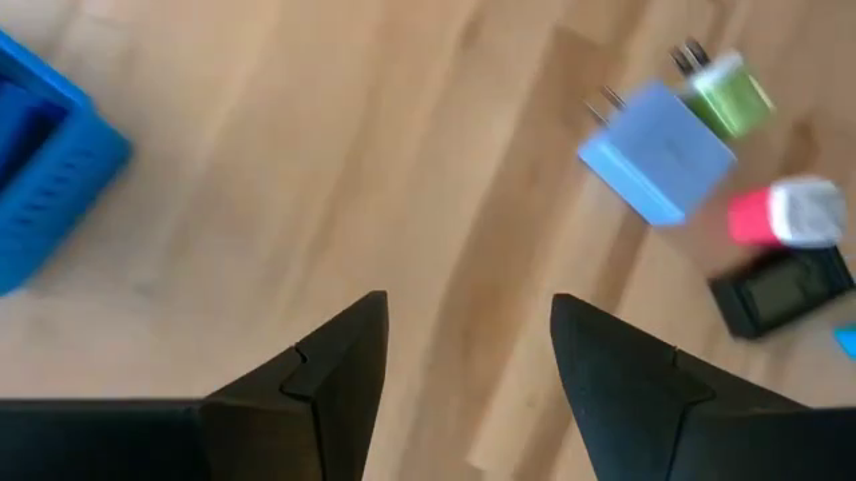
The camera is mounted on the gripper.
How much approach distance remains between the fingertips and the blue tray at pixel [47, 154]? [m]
0.063

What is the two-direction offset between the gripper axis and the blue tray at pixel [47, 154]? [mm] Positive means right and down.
-152, -32

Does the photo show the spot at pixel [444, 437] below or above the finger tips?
below

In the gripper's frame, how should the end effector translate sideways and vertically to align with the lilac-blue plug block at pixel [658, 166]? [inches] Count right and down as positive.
3.8, -0.8

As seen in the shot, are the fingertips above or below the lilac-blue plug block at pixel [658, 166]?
below

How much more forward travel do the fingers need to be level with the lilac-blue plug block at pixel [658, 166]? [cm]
10.6

